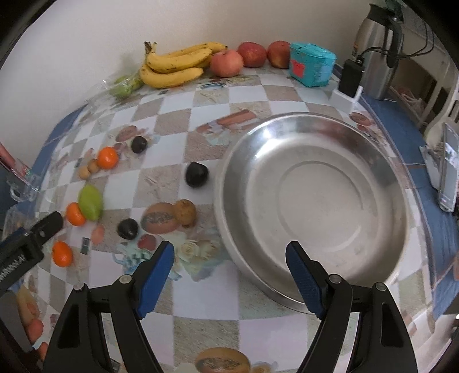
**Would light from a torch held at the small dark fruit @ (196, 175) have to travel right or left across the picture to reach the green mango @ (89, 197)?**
left

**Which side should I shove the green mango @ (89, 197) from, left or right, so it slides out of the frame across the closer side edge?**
right

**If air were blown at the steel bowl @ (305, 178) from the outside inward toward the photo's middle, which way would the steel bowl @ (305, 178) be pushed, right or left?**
left

